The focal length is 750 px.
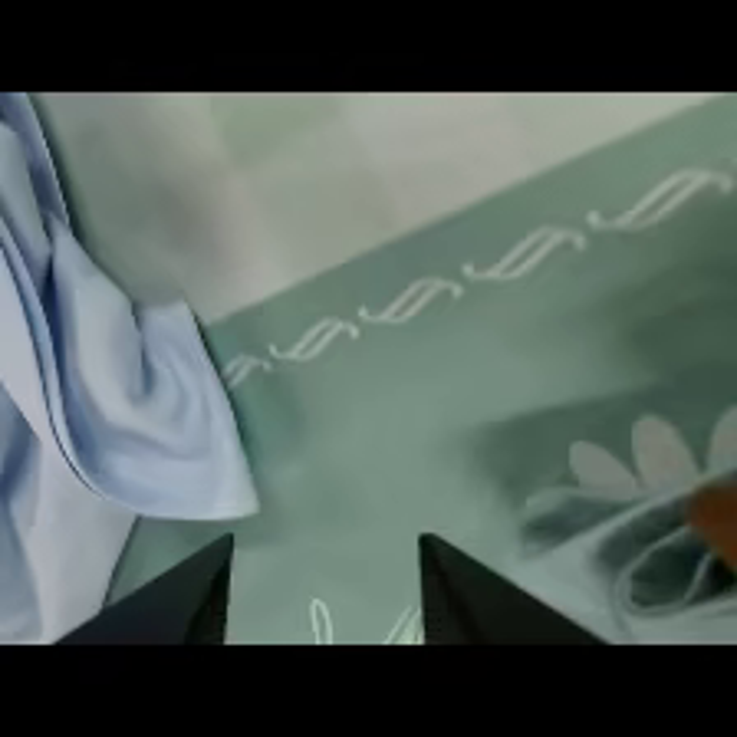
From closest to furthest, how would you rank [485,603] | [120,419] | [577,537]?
1. [485,603]
2. [577,537]
3. [120,419]

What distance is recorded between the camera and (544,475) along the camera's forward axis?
0.732 feet

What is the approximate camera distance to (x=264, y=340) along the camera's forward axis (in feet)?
0.834

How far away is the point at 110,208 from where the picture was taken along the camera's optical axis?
0.267 meters

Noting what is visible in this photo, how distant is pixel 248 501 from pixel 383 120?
0.469 feet

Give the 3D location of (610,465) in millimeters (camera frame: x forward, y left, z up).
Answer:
(212, -82, -16)

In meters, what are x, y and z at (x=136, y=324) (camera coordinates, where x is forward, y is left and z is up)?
(0.279, 0.068, 0.032)

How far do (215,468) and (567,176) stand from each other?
0.159 m

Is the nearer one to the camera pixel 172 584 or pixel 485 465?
pixel 172 584

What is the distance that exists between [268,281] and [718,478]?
144 mm

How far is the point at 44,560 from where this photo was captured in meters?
0.322

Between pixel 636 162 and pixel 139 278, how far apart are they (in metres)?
0.166

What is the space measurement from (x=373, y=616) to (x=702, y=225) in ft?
0.550

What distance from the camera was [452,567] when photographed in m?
0.170

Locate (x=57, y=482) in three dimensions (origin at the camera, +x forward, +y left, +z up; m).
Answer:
(0.309, 0.107, -0.030)

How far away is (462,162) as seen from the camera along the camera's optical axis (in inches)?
8.12

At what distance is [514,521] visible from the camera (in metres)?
0.233

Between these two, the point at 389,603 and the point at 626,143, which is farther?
the point at 389,603

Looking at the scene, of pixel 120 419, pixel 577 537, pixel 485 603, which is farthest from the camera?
pixel 120 419

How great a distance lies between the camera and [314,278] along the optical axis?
0.778 ft

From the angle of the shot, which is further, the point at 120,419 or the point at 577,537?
the point at 120,419

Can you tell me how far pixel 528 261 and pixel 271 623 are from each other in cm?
17.5

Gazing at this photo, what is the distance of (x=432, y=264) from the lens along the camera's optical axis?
21.9cm
